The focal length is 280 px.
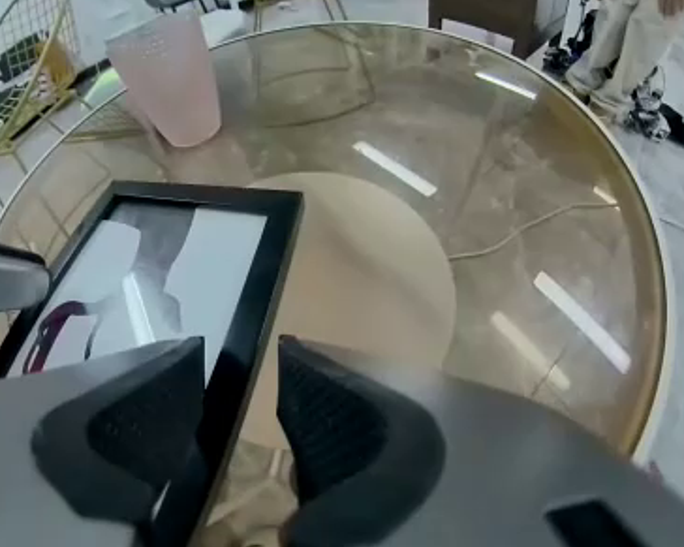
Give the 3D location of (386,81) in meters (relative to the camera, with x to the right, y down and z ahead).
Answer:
(0.076, -0.255, 0.347)

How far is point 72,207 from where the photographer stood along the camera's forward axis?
0.785 feet

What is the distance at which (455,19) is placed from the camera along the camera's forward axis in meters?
0.922

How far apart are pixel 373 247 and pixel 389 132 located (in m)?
0.168

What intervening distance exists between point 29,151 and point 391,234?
211.1 cm

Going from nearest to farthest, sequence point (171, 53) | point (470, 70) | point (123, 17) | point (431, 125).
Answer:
point (171, 53) → point (470, 70) → point (431, 125) → point (123, 17)

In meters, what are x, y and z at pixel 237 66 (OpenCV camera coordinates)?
(-0.145, -0.320, 0.343)

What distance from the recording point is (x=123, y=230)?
140mm

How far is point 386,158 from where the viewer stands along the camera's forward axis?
1.385ft

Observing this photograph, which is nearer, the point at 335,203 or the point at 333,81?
the point at 333,81

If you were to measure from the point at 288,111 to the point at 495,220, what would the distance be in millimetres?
341

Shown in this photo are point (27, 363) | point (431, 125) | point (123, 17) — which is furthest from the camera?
point (123, 17)

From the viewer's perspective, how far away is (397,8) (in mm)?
1583

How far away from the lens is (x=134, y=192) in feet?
0.487

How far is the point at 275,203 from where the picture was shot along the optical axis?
0.147 m

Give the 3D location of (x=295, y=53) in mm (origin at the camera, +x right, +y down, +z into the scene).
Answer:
(-50, -328, 347)

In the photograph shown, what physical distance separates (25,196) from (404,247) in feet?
1.660

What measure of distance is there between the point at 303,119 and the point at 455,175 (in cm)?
24.7

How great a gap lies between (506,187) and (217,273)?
0.342 metres

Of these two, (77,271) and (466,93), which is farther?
(466,93)

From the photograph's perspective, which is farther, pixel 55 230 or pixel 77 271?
pixel 55 230

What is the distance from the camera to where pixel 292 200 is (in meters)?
0.147

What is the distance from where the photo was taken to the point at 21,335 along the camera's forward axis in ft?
0.338
